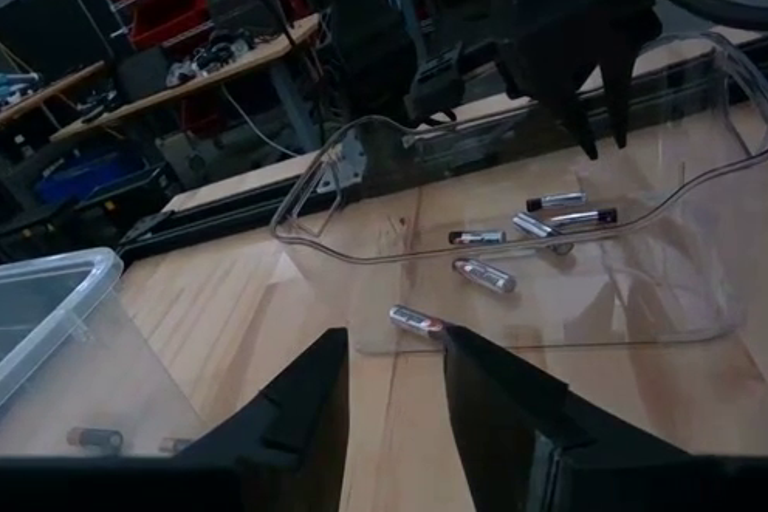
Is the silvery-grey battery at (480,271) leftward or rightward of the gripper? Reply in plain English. Looks like right.
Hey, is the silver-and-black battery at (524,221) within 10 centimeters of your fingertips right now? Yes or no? no
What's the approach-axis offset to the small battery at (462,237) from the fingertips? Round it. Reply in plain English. Looks like 29 centimeters.
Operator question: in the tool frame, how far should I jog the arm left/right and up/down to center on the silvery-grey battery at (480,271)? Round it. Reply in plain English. Move the gripper 9 centimeters right and 7 centimeters down.
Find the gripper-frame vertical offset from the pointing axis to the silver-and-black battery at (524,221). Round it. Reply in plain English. It's 4 centimeters down in the gripper's frame.
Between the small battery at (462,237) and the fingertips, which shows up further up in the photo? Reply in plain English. The small battery at (462,237) is further up in the photo.
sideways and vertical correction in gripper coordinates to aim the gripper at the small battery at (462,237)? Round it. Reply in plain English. In the tool frame, pointing the fingers straight at the small battery at (462,237) calls for a shift of 8 centimeters right and 6 centimeters down.
